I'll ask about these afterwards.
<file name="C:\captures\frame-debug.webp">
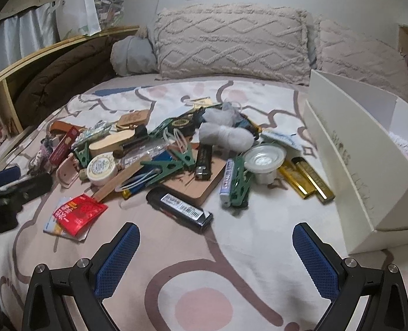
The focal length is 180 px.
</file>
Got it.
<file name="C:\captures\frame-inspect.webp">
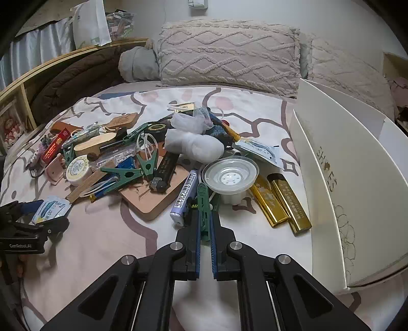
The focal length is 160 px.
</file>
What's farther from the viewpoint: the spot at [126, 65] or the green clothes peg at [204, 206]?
the spot at [126, 65]
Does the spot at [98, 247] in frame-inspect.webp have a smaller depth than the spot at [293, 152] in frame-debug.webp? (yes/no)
yes
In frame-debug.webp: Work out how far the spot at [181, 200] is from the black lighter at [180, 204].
1.0 cm
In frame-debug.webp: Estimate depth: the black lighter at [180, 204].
18.9 cm
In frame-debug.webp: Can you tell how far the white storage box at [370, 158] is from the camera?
11.6 cm
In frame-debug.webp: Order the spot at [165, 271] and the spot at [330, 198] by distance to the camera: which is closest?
the spot at [165, 271]
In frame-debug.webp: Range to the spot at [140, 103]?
45.1 cm
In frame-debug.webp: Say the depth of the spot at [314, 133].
27.1 cm
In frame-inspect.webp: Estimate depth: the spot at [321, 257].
9.7 cm
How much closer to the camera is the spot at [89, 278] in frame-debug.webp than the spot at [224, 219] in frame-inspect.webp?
9.4 cm
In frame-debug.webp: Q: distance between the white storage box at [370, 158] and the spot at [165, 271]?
22.1 cm
